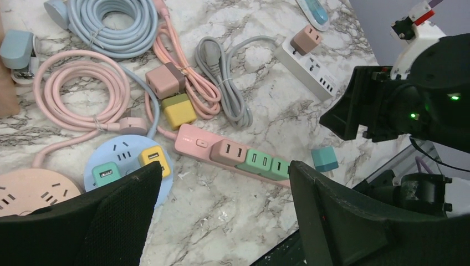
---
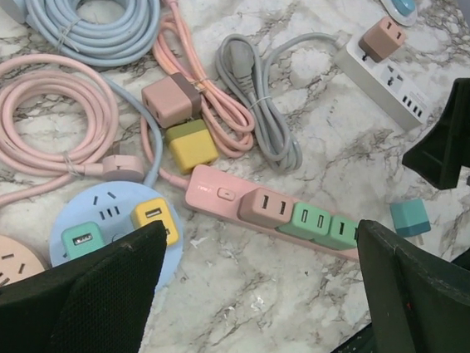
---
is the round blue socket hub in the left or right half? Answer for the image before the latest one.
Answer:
Left
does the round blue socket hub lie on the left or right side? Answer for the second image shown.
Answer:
Left
